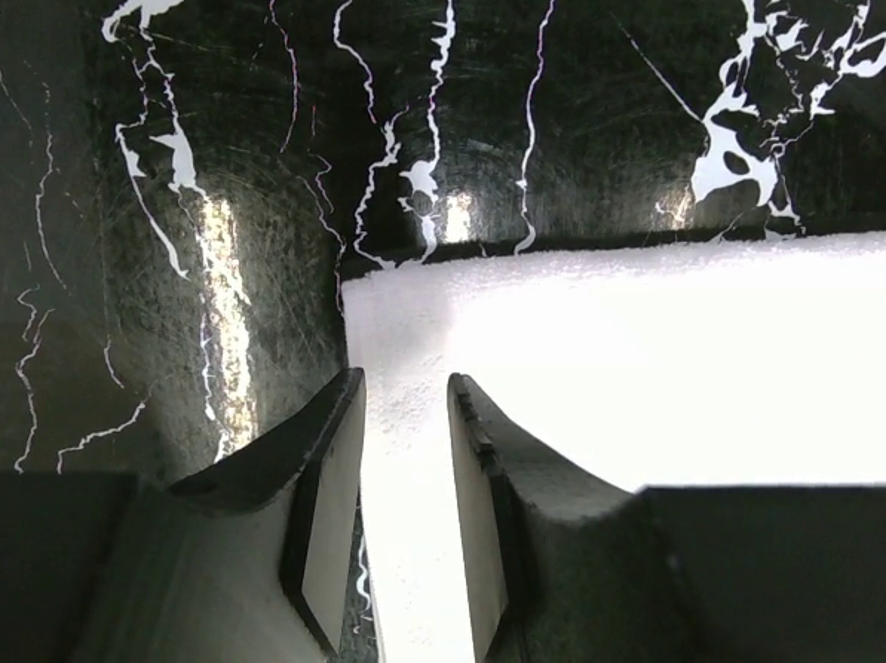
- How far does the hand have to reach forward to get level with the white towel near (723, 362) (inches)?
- 1.1 in
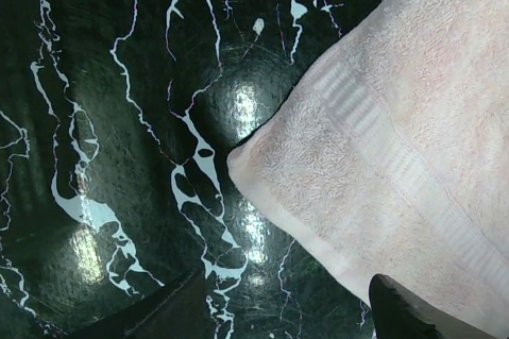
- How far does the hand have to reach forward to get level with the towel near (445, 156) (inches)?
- 4.2 in
